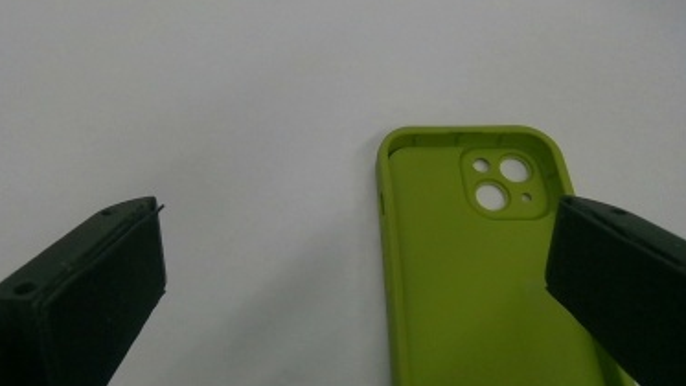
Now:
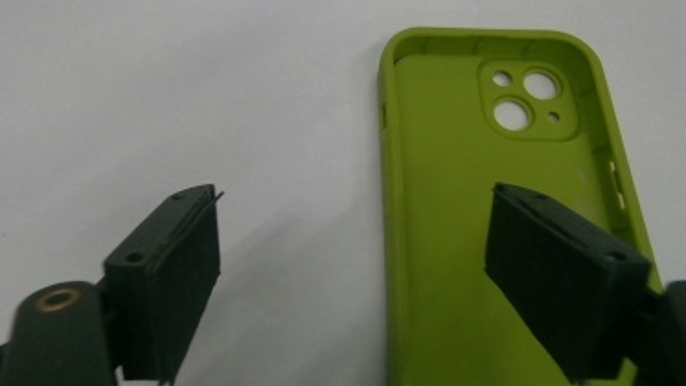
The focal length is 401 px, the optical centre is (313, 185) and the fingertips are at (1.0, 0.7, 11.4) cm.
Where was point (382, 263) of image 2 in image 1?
[385, 333]
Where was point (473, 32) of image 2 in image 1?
[454, 129]
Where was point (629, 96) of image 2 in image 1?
[590, 177]
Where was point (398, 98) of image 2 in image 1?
[393, 185]
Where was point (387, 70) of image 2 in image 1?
[383, 163]
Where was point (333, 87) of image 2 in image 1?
[338, 178]
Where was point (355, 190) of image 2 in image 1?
[360, 268]
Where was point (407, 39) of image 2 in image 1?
[399, 137]
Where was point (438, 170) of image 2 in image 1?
[430, 248]
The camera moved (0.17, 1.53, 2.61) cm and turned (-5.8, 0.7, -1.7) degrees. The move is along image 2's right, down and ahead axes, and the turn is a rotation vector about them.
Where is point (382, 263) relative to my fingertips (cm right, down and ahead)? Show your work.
Match in image 1: (385, 333)
Lens distortion: small
With the camera's turn undone = (385, 333) rotated by (5.8, -0.7, 1.7) degrees = (374, 290)
Disparity in y = 290 - 263 = 27 px
Pixels from centre = 290 - 185 = 105 px
Depth = (focal length * move down - pixels from centre * move ahead) / disparity = (401 * 1.53 - 105 * 2.61) / 27 = (613.53 - 274.05) / 27 = 339.48 / 27 = 12.6 cm
Right of the camera = (x - centre x) * depth / focal length = (382 - 313) * 12.6 / 401 = 2.2 cm
Down from the camera = (y - centre y) * depth / focal length = (263 - 185) * 12.6 / 401 = 2.5 cm
From the fingertips = (right, down, depth) - fingertips = (2.2, 2.5, 12.6) - (1.0, 0.7, 11.4) = (1.2, 1.8, 1.2) cm
If I closed now, would that point be between the fingertips? no
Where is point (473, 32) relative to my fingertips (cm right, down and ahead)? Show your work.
Match in image 1: (454, 129)
Lens distortion: small
With the camera's turn undone = (454, 129) rotated by (5.8, -0.7, 1.7) degrees = (453, 91)
Disparity in y = 91 - 32 = 59 px
Pixels from centre = 91 - 185 = -94 px
Depth = (focal length * move down - pixels from centre * move ahead) / disparity = (401 * 1.53 - (-94) * 2.61) / 59 = (613.53 - (-245.34)) / 59 = 858.87 / 59 = 14.6 cm
Right of the camera = (x - centre x) * depth / focal length = (473 - 313) * 14.6 / 401 = 5.8 cm
Down from the camera = (y - centre y) * depth / focal length = (32 - 185) * 14.6 / 401 = -5.6 cm
From the fingertips = (right, down, depth) - fingertips = (5.8, -5.6, 14.6) - (1.0, 0.7, 11.4) = (4.8, -6.3, 3.2) cm
If I closed now, would that point be between the fingertips? no
